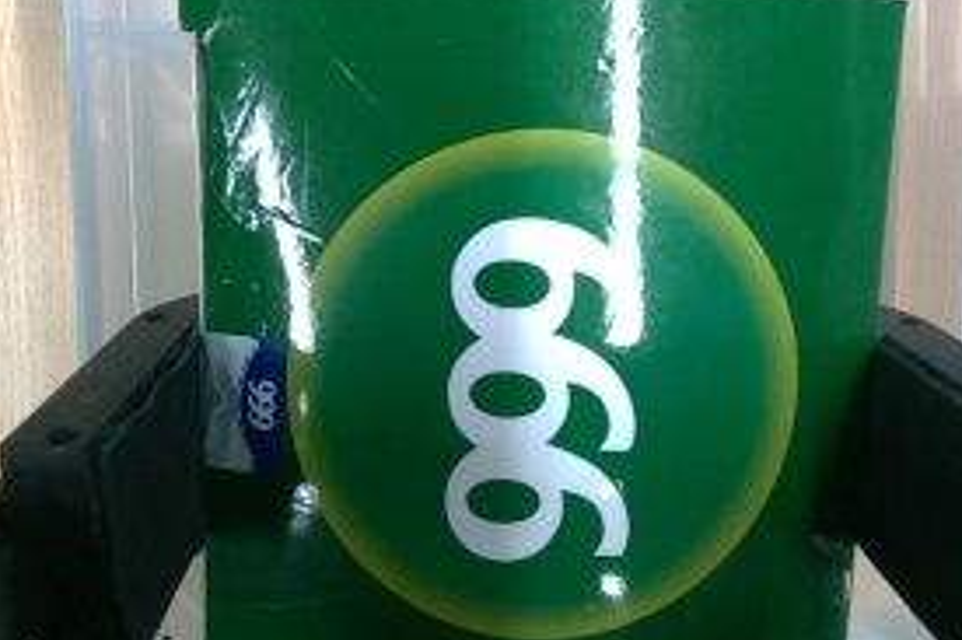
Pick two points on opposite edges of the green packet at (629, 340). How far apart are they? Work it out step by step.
Real size ≈ 6.9 cm
Endpoints: (212, 338), (870, 342)
Size in pixels = sqrt((870 - 212)^2 + (342 - 338)^2) = 658 px
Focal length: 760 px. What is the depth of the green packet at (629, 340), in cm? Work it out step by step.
Depth = focal length * real size / size in pixels = 760 * 6.9 / 658 = 8.0 cm
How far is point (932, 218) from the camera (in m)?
0.214
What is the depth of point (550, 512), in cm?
7.8
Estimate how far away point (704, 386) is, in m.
0.077
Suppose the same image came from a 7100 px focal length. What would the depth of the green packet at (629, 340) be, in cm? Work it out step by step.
Depth = focal length * real size / size in pixels = 7100 * 6.9 / 658 = 74.5 cm
